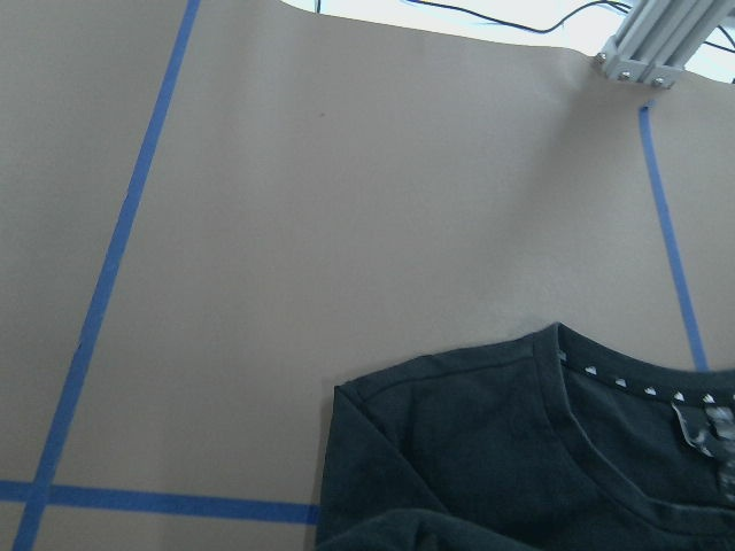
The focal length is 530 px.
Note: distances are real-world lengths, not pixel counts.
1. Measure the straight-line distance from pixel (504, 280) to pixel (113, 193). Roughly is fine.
27 cm
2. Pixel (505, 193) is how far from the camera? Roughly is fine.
41 cm
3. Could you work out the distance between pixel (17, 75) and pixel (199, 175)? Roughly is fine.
16 cm
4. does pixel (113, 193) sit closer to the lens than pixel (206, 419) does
no
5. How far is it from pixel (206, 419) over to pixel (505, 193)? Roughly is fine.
27 cm
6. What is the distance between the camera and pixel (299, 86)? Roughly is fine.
43 cm
